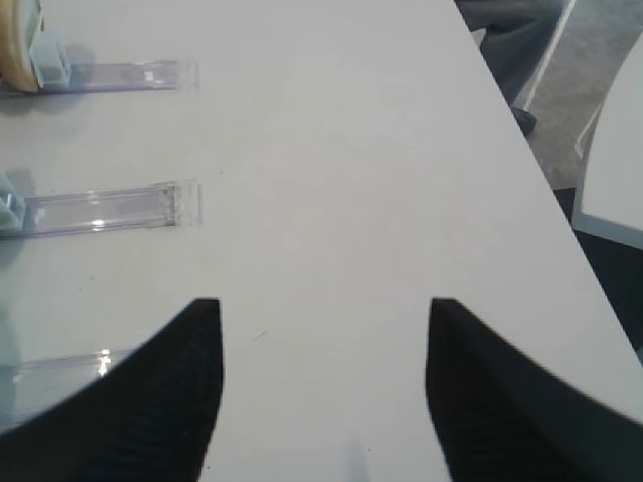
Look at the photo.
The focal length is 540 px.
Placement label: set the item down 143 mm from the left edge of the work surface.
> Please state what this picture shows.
The picture shows a white surface with clear plastic strips on its left side and two dark, blurred gripper fingers at the bottom edge.
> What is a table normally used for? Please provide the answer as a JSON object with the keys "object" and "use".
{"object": "table", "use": "supporting items while people work, eat or carry out other activities"}
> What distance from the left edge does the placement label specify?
The placement label specifies 143 mm.
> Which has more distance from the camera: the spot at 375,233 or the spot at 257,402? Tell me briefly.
The spot at 375,233.
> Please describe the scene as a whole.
A largely empty white surface fills most of the view, with three clear plastic strips extending in from the left and part of a tan object in the upper left corner. Two dark, out-of-focus gripper fingers appear at the bottom. Beyond the right edge of the surface, a grey floor, a dark item and part of another white surface are visible.
